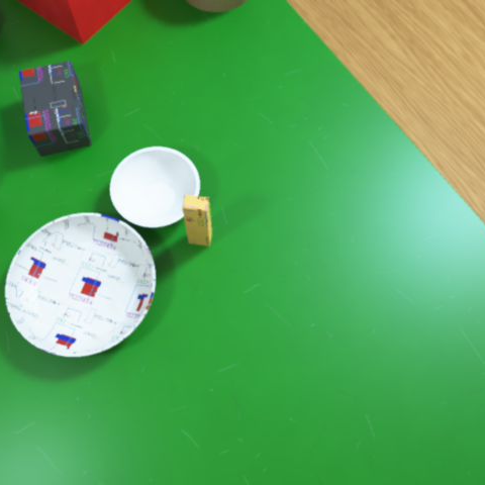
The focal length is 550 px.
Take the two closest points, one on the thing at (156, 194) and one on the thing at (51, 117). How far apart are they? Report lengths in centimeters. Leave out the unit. 5.4
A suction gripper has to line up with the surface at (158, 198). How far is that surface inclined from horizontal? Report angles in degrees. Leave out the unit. 0
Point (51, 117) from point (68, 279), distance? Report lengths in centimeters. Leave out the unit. 16.4
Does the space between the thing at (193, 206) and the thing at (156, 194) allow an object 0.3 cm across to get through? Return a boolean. true
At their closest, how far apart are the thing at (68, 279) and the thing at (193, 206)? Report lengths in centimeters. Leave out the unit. 3.9
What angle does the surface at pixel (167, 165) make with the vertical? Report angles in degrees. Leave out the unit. 43
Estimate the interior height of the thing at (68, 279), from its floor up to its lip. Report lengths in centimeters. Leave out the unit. 2.4
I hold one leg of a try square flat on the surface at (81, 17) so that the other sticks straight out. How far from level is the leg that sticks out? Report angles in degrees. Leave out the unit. 0
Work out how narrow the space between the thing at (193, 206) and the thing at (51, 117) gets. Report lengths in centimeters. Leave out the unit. 14.7
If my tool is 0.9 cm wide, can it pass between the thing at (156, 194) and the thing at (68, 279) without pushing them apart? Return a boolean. false
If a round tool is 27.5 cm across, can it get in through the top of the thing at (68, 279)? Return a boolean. false
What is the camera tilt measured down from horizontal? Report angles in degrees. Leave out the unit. 68
